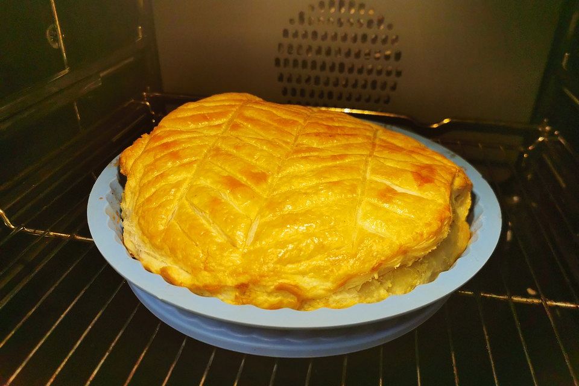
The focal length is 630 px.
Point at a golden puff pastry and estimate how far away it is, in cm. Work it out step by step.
Pixel: (289, 204)
Edges: (125, 187), (468, 226)
Span in pixels = sqrt((468 - 125)^2 + (226 - 187)^2) = 345 px
Physical span ≈ 23.8 cm
Depth = focal length * physical span / span in pixels = 630 * 23.8 / 345 = 43.5 cm
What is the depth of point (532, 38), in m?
0.536
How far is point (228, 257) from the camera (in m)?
0.404
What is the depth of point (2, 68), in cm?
46.2
